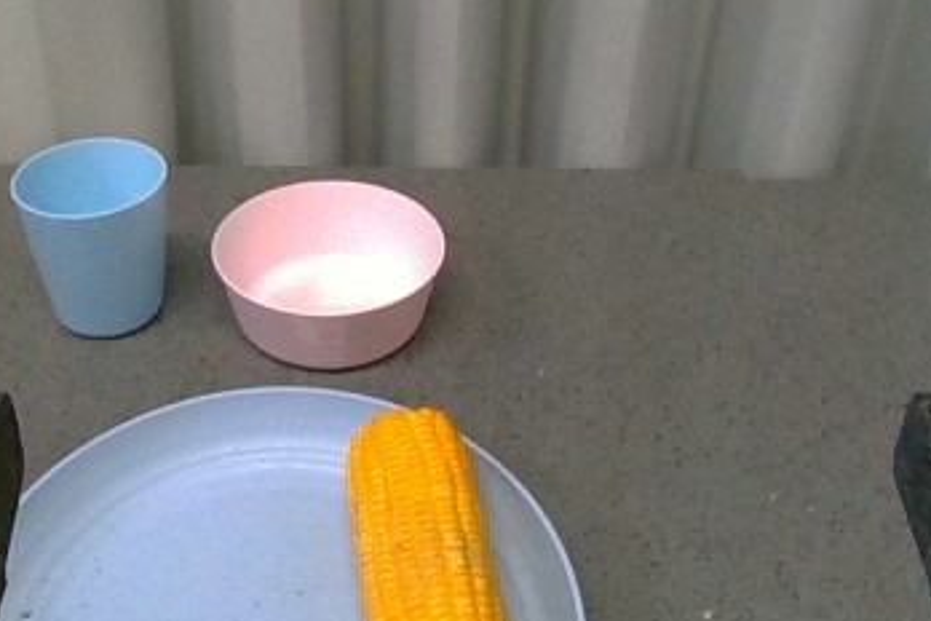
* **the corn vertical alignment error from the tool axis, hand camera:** 22.4 centimeters down
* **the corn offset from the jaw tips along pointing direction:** 17.9 centimeters
